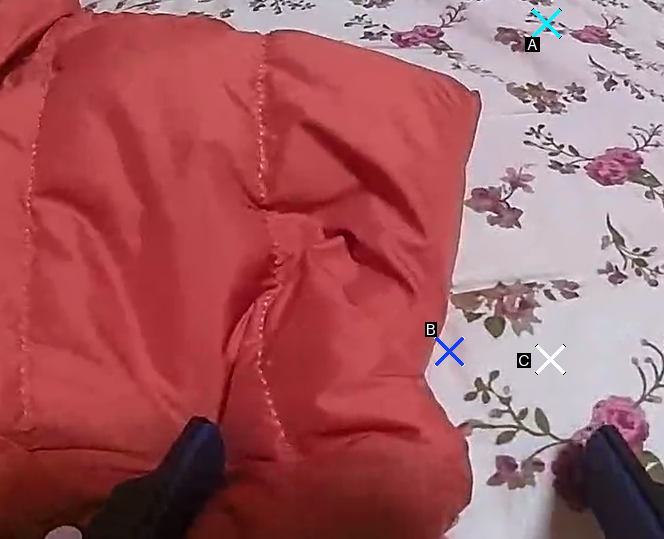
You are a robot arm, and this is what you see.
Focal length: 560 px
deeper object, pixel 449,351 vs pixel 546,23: pixel 546,23
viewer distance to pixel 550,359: 136 millimetres
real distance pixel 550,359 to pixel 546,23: 217 millimetres
